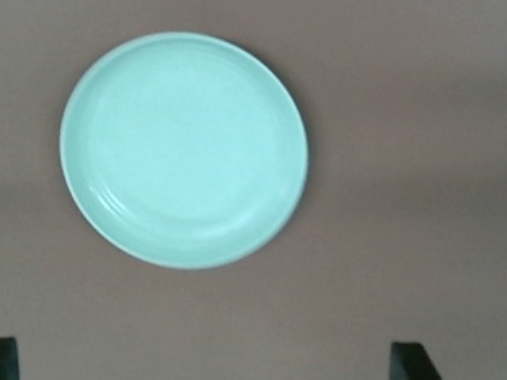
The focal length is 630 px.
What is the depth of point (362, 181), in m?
0.54
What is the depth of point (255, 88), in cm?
50.9
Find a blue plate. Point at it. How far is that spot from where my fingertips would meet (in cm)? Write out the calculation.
Where the fingertips would meet: at (210, 356), depth ≈ 16.4 cm
Blue plate: at (185, 155), depth ≈ 53.1 cm
Forward = object depth − fingertip depth = 53.1 − 16.4 = 36.7 cm
Right of the fingertips ≈ -4.5 cm
Down from the fingertips ≈ -3.5 cm
Distance = √(forward² + right² + down²) = √(36.7² + (-4.5)² + (-3.5)²) = 37.1 cm
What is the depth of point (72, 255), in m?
0.56
